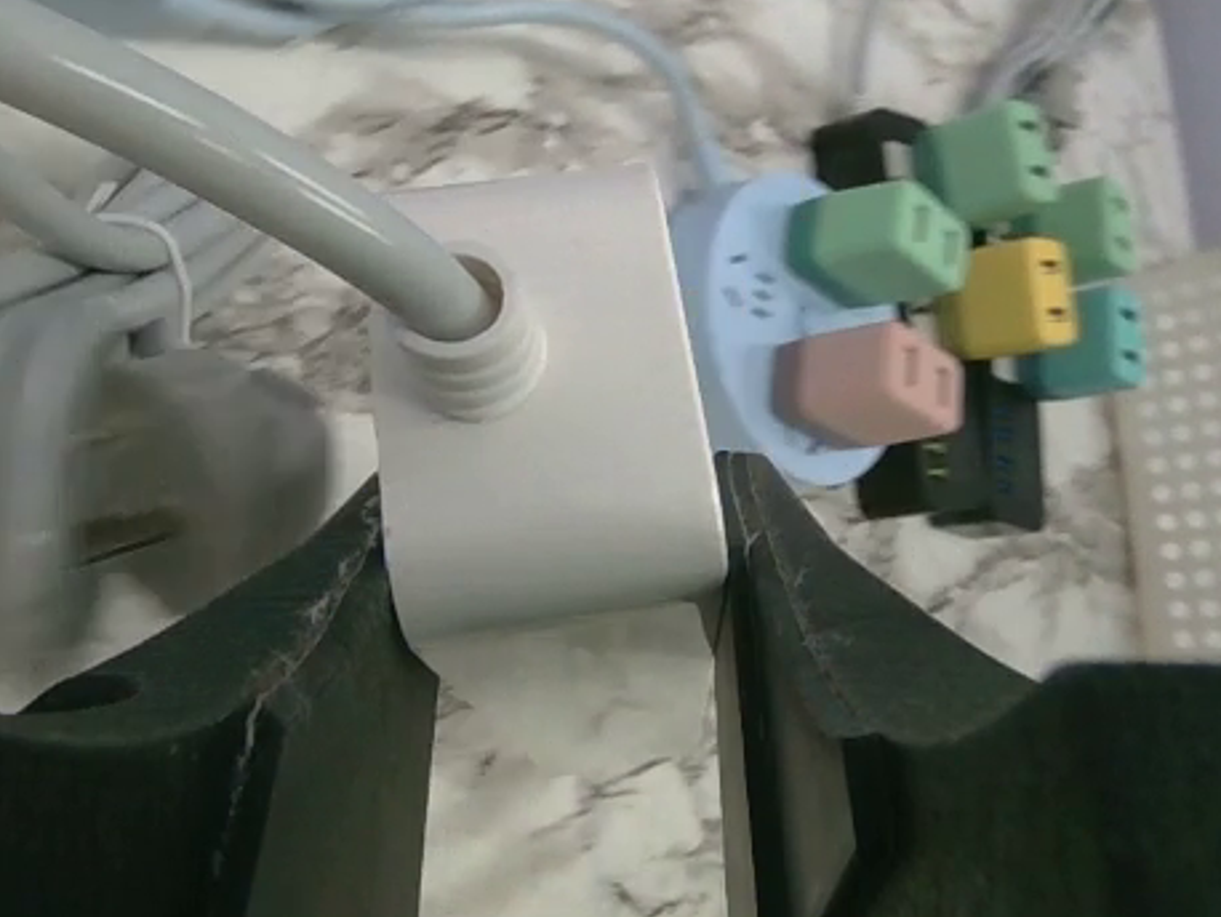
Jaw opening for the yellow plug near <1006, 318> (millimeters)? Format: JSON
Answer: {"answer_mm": 49}
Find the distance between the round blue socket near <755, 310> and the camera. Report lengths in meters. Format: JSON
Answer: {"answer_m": 0.371}
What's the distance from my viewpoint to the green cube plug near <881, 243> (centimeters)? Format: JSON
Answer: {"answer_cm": 36.1}
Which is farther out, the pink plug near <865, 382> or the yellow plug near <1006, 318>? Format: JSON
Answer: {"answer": "yellow plug"}
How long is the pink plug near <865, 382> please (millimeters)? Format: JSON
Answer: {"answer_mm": 57}
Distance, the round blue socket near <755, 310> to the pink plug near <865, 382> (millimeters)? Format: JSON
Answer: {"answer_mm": 47}
